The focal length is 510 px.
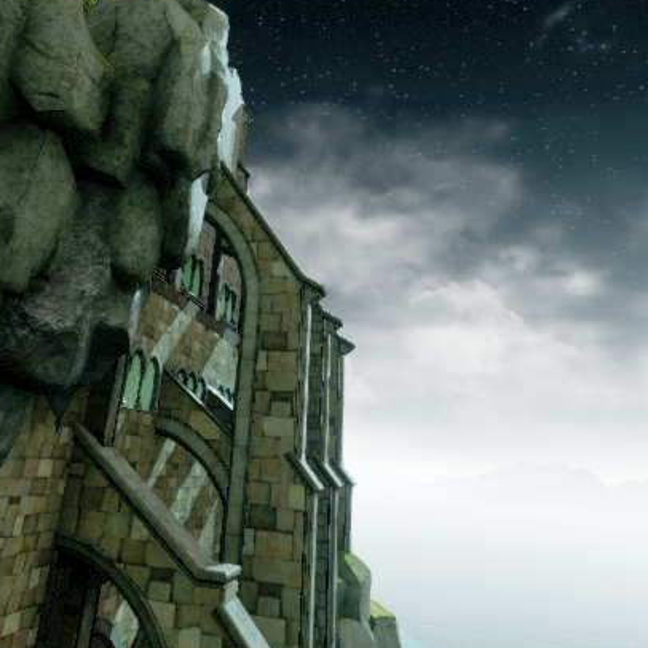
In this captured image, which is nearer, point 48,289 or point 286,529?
point 48,289

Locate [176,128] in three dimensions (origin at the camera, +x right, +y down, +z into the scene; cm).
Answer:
(-355, -468, 1140)

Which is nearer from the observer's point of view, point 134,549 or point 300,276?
point 134,549

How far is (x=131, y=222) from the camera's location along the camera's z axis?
37.5 ft

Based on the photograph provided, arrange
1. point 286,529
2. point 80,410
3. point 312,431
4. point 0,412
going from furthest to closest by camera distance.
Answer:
point 312,431 → point 286,529 → point 80,410 → point 0,412

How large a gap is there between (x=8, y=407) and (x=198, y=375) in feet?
34.5

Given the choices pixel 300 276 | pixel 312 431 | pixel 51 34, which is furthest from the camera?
pixel 312 431

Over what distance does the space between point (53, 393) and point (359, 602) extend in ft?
52.1

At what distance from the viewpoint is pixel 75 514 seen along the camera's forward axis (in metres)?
12.7

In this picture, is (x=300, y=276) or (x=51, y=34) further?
(x=300, y=276)

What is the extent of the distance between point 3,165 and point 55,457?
23.5ft

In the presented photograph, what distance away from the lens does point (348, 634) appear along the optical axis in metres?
21.3

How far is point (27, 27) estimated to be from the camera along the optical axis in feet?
30.3

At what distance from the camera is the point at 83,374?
12.3m

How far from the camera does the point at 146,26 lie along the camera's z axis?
481 inches

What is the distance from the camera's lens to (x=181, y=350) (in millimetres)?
19284

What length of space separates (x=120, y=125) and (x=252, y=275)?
8.03 meters

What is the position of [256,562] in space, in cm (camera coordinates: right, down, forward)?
(-210, 683, 1581)

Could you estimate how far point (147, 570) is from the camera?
1207 cm

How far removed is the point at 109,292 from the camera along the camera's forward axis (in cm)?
1162

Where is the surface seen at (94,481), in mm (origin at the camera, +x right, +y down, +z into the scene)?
(-5771, 3864, 12790)

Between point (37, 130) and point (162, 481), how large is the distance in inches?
495

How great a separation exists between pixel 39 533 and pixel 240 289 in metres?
16.7
